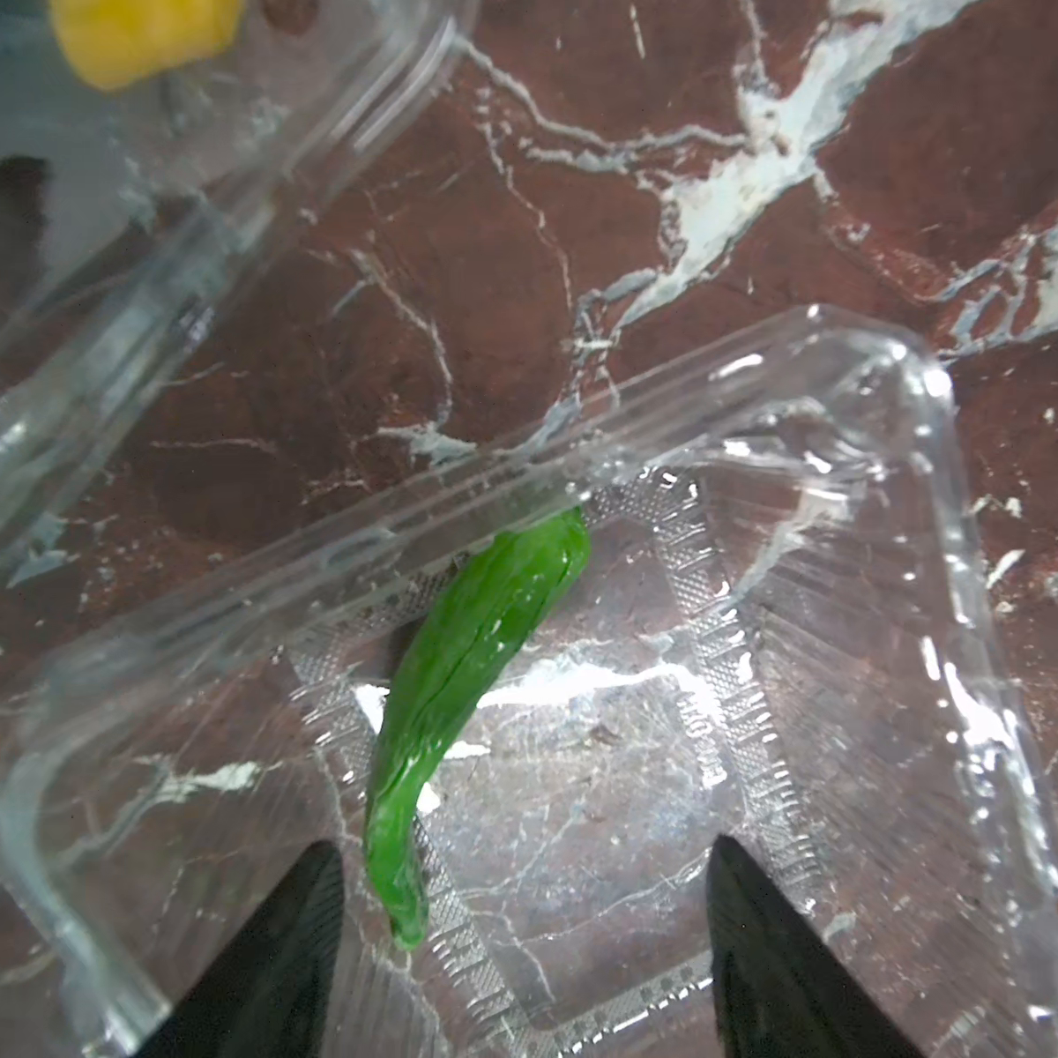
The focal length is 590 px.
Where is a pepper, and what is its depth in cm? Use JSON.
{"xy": [508, 585], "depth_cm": 11.7}
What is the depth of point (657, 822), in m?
0.151
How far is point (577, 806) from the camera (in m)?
0.146
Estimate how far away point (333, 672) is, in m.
0.130
